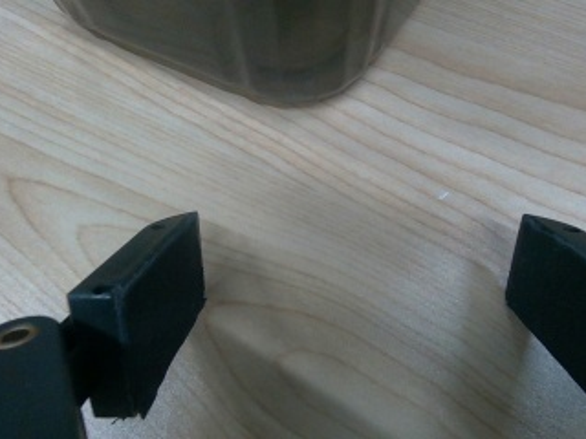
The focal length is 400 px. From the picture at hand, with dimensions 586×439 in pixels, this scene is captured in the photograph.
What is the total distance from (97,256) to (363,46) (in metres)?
0.105

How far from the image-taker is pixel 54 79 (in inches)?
5.70

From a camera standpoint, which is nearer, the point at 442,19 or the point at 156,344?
the point at 156,344

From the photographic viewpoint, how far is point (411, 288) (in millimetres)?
101

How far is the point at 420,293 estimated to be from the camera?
100mm

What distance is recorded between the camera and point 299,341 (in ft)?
0.318

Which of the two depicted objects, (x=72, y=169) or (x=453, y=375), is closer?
(x=453, y=375)

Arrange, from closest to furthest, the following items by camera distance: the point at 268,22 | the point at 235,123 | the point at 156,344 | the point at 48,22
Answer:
the point at 156,344, the point at 268,22, the point at 235,123, the point at 48,22

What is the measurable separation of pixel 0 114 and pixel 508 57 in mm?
176

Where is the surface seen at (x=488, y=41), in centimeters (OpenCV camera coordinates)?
(7.2, -6.6, 14.3)

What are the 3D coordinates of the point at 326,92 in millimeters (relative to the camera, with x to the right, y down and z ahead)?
(12, -43, 133)

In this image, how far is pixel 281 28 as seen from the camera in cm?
10.7

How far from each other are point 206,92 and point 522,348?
122 millimetres

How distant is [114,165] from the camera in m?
0.125

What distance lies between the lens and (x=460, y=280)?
0.332 feet

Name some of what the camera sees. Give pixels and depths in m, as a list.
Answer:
- box (248, 46): 0.115 m

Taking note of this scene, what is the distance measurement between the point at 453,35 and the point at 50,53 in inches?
5.89

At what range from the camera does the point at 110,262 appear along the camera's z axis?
0.069 metres
